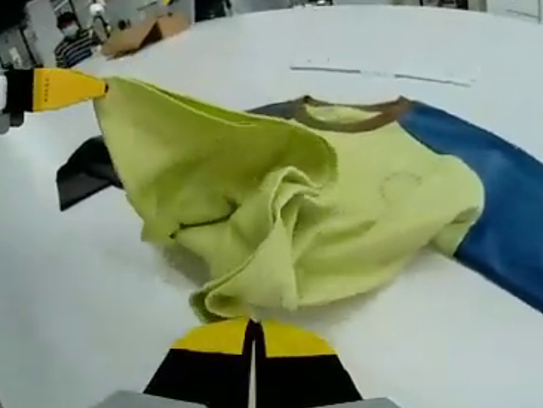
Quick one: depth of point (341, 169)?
26.5 centimetres
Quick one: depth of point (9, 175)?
46.5 centimetres
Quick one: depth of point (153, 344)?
18.4 centimetres
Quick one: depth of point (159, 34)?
106.5 centimetres
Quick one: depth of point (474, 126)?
27.0 centimetres
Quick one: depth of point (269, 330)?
10.3 centimetres
